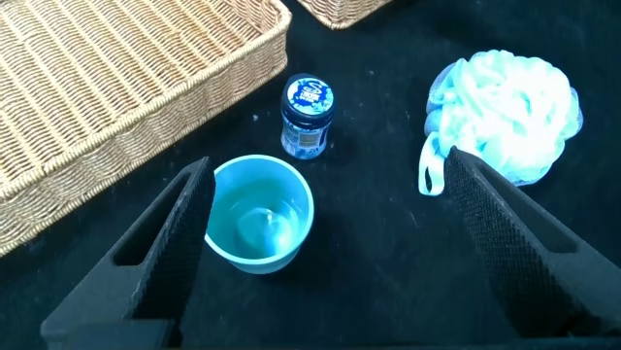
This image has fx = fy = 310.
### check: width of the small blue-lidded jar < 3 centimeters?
no

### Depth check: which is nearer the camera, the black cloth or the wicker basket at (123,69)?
Of the black cloth and the wicker basket at (123,69), the one in front from the camera's view is the black cloth.

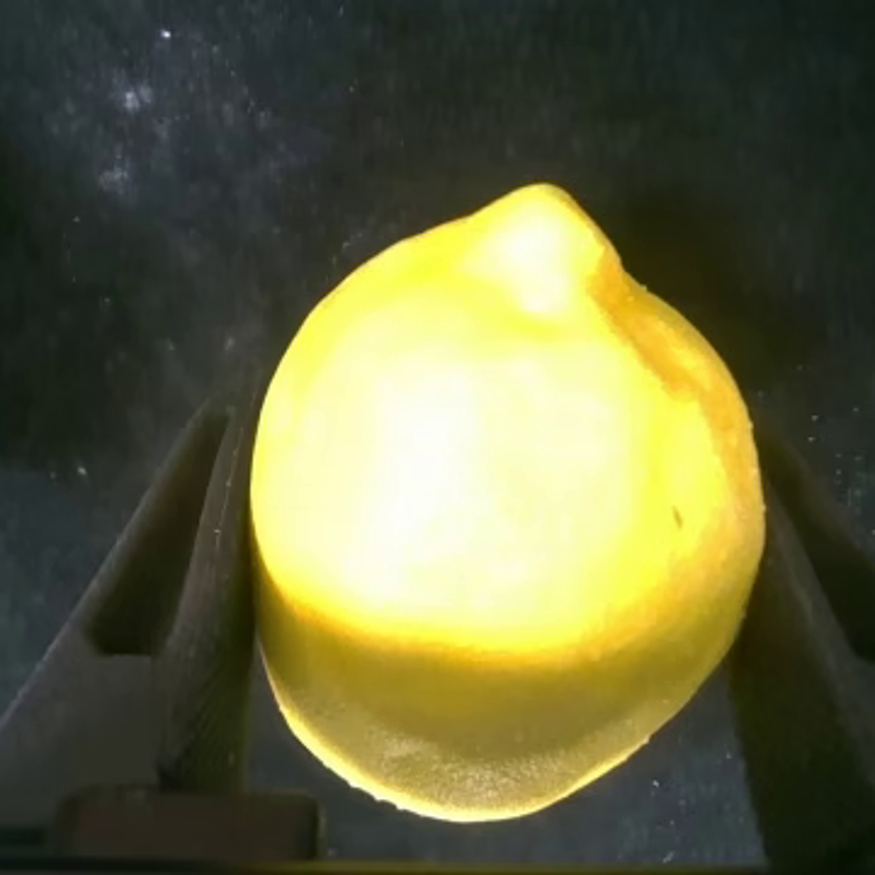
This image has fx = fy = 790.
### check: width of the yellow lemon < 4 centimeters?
no

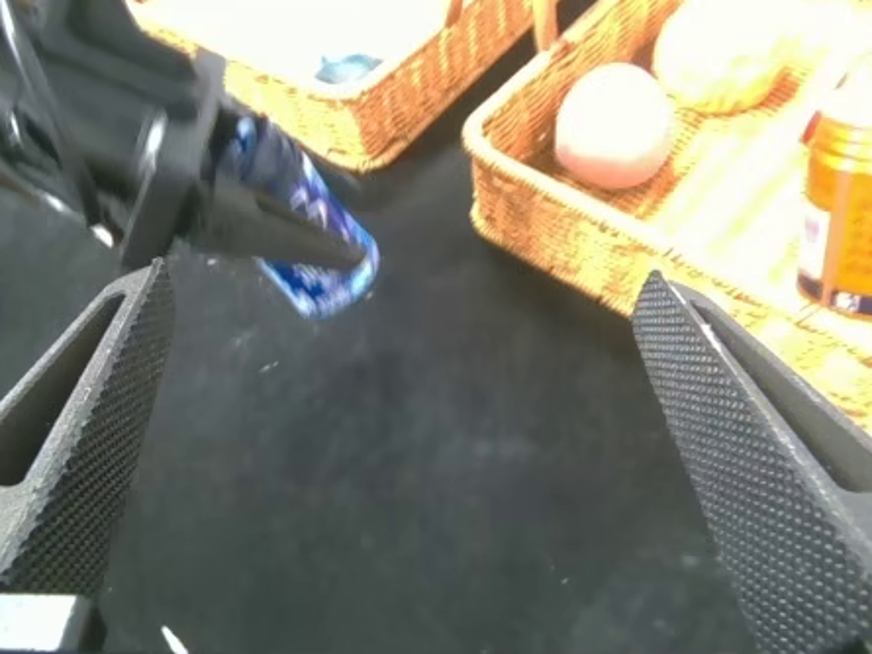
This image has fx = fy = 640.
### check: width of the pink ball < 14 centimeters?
yes

